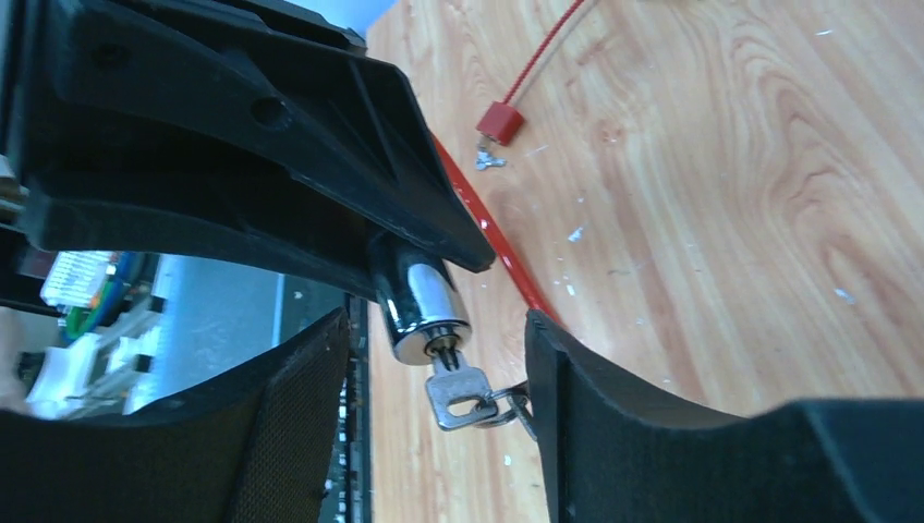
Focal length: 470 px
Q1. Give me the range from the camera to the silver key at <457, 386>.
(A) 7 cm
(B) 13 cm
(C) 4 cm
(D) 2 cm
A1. B

